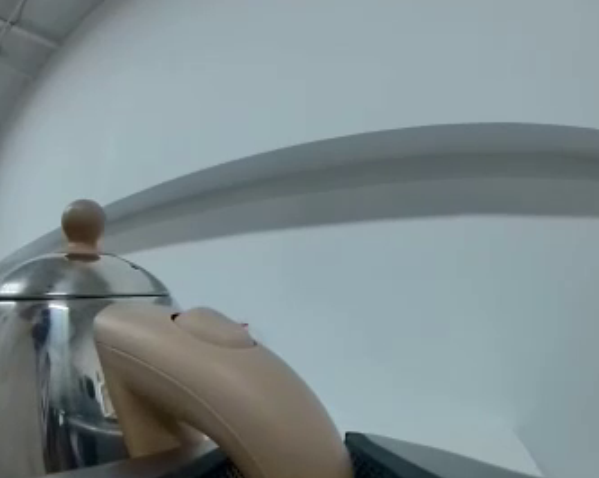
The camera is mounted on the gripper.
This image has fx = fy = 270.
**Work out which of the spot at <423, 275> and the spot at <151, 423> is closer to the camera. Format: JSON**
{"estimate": "spot at <151, 423>"}

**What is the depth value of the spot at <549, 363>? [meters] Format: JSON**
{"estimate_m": 0.451}

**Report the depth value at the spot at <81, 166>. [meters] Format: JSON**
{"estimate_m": 0.970}

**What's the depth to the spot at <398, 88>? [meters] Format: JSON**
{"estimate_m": 0.543}

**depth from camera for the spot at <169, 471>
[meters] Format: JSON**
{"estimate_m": 0.057}

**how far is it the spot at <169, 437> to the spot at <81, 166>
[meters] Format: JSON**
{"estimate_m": 1.283}

